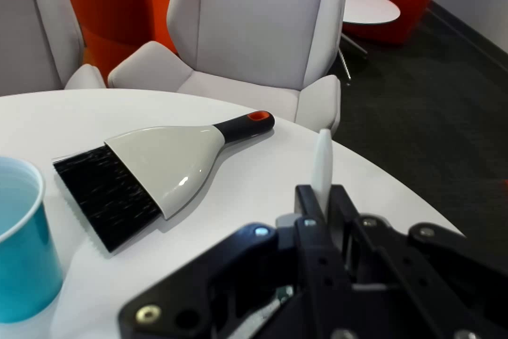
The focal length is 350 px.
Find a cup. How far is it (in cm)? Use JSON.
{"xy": [7, 274], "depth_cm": 23.9}
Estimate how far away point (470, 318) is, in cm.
7.4
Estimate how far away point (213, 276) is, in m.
0.098
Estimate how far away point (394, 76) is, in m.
2.371
